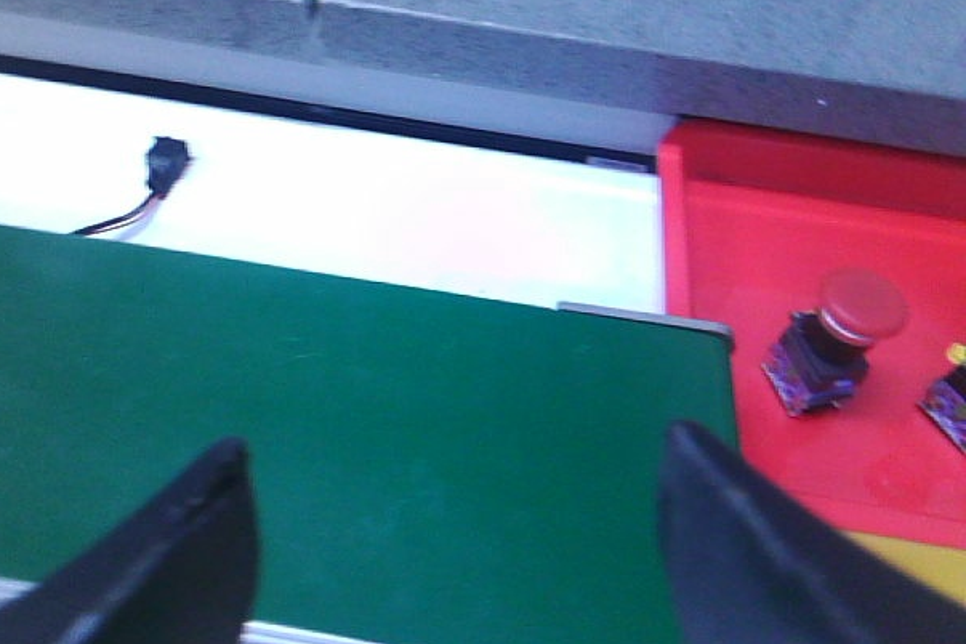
the red tray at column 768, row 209 L/R of the fingertips:
right
the red tray forward offset from the fingertips along the gripper's pointing direction:
357mm
